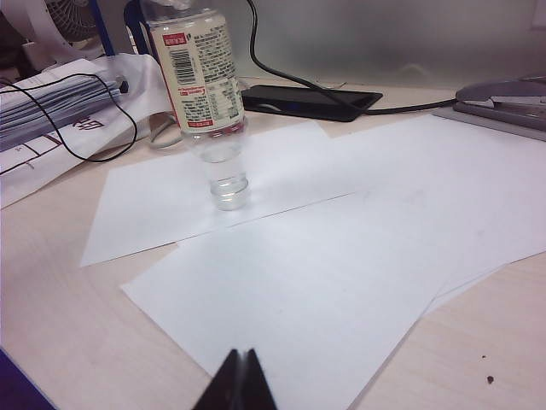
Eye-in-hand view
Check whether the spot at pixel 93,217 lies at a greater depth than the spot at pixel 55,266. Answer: yes
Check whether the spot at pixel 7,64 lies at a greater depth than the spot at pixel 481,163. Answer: yes
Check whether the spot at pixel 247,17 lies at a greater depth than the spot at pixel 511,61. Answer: yes
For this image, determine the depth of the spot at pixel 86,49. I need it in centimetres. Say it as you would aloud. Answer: ninety-four centimetres
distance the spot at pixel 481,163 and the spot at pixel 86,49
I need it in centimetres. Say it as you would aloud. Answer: ninety-two centimetres
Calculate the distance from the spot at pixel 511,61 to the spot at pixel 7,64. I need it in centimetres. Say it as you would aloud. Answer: one hundred nineteen centimetres
